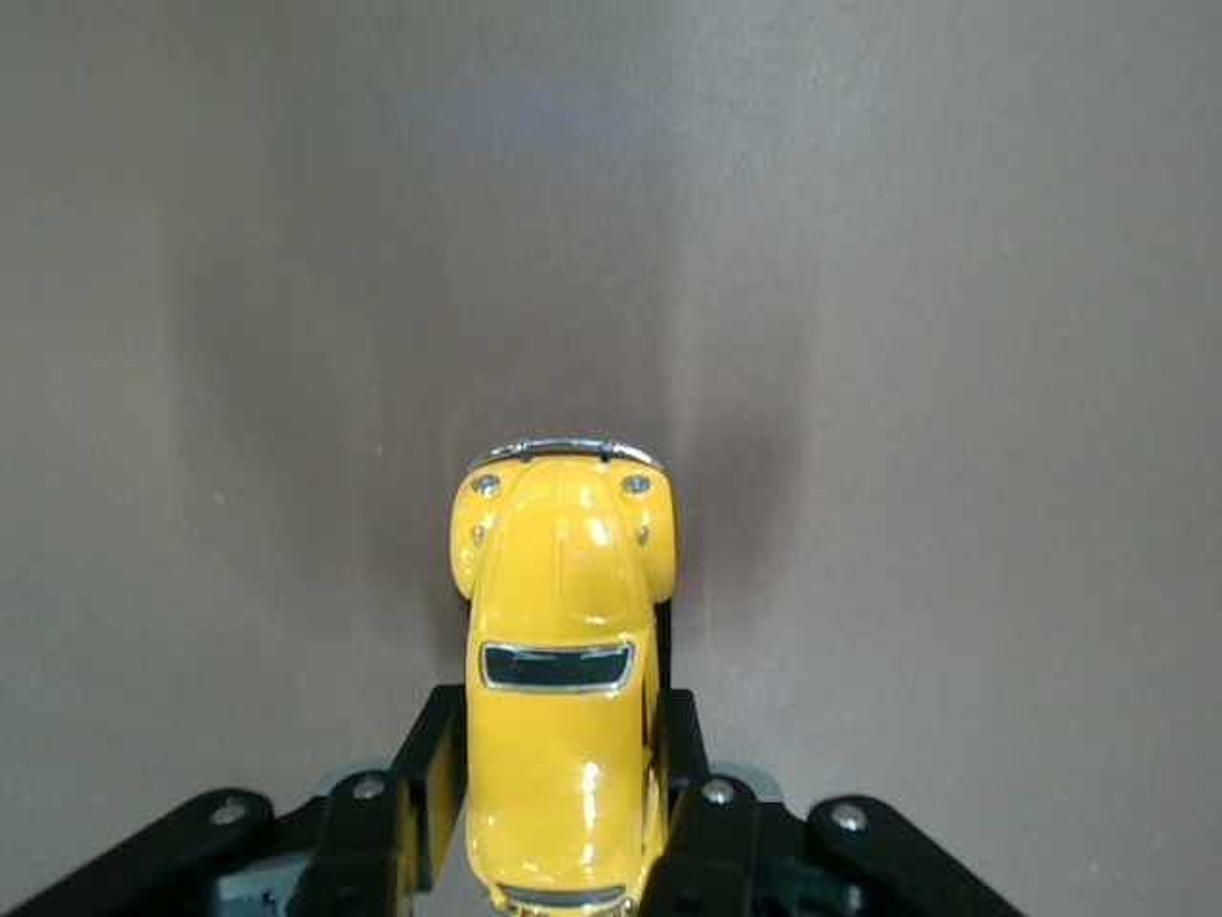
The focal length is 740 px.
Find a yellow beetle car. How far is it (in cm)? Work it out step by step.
Pixel: (562, 524)
Edge pixels: (466, 678), (659, 678)
Size in pixels = 659 - 466 = 193 px
Real size: about 3.8 cm
Distance from the camera = focal length * real size / size in pixels = 740 * 3.8 / 193 = 14.6 cm
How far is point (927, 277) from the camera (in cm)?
16.0
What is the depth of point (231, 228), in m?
0.161
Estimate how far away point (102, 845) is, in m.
0.180
